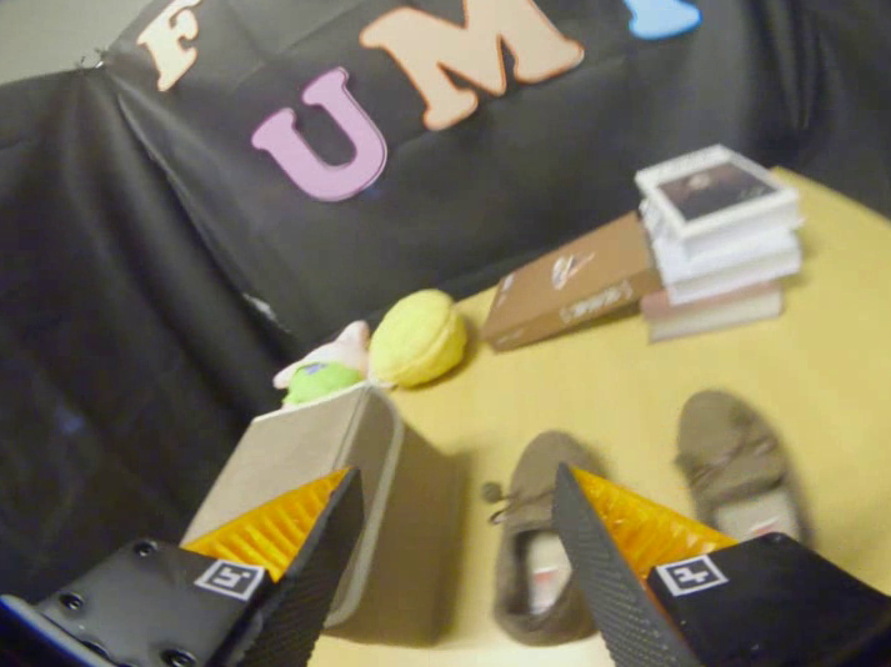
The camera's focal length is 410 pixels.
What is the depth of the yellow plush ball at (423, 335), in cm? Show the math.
Actual span: about 16.2 cm
Edges: (369, 363), (460, 317)
Span in pixels = sqrt((460 - 369)^2 + (363 - 317)^2) = 102 px
Distance = focal length * actual span / span in pixels = 410 * 16.2 / 102 = 65.1 cm
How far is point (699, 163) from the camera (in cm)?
56.7
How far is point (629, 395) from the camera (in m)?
0.410
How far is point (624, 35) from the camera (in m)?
0.560
